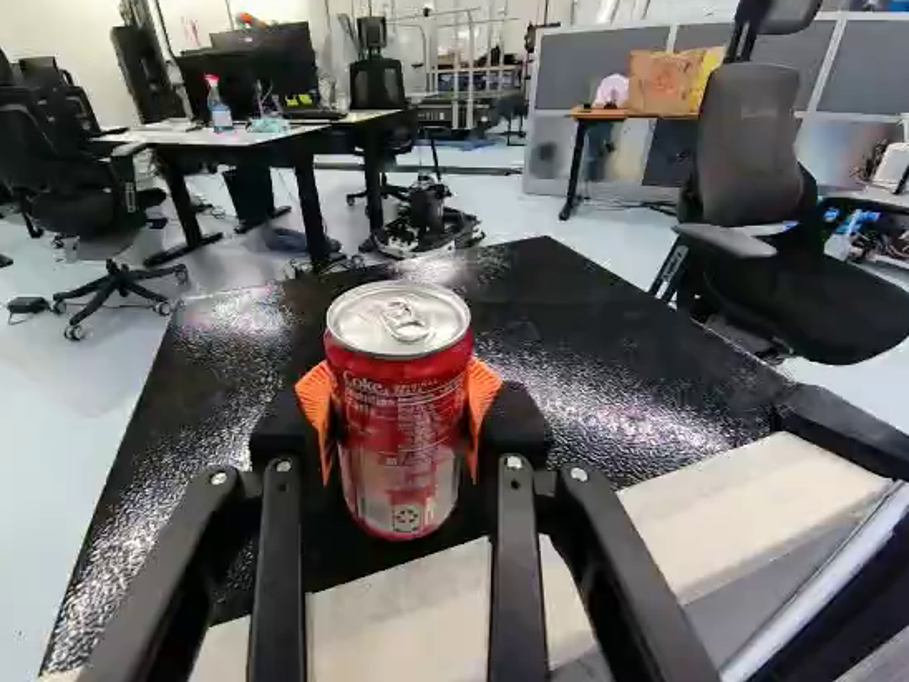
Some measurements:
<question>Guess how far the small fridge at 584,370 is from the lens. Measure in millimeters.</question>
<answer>That's 304mm.</answer>
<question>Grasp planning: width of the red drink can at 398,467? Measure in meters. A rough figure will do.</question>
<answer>It's about 0.05m across.</answer>
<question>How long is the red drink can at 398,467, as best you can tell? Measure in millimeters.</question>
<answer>Looks like 114mm.</answer>
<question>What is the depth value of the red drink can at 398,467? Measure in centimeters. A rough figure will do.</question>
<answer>16cm from the camera.</answer>
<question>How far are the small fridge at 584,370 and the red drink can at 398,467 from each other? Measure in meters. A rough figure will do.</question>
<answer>Roughly 0.20m.</answer>
